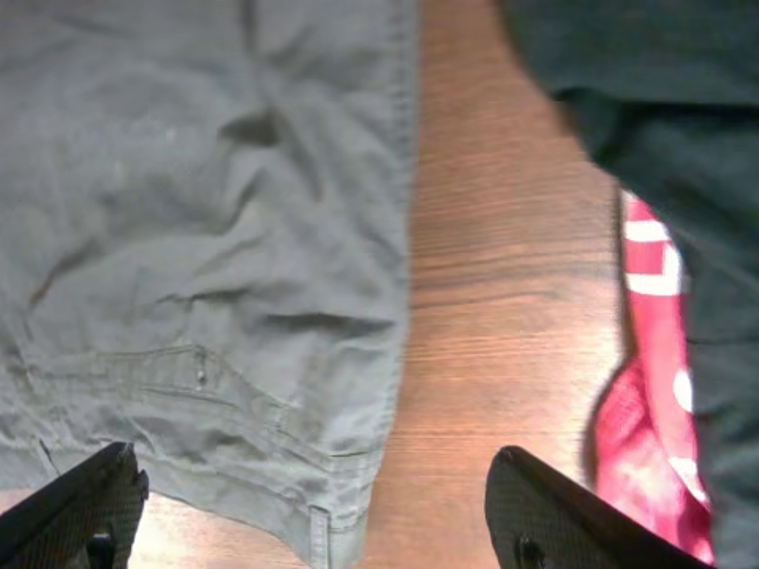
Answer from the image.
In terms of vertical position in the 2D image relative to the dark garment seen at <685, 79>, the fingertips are further down.
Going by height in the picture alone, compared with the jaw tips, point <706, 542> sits lower.
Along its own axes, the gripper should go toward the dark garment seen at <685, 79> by 12.8 cm to the right and 6.2 cm up.
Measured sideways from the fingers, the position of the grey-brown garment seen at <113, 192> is 11.2 cm to the left.
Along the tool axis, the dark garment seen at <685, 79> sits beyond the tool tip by 11.7 cm.
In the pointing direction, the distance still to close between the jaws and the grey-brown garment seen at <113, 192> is 20.5 cm.
